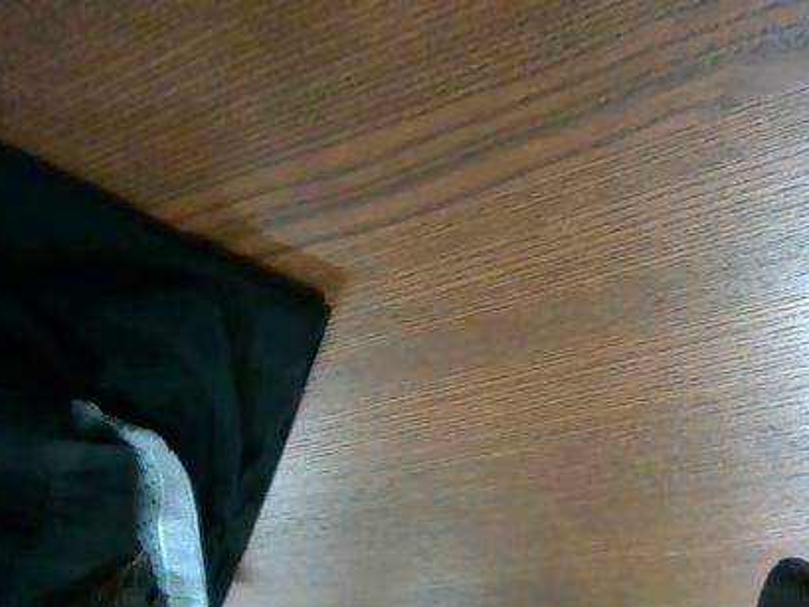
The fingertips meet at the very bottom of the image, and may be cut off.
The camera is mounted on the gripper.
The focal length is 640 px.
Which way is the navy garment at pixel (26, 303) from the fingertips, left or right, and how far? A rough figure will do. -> Left by 16cm.
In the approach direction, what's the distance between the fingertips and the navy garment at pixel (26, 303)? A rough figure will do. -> 15cm.
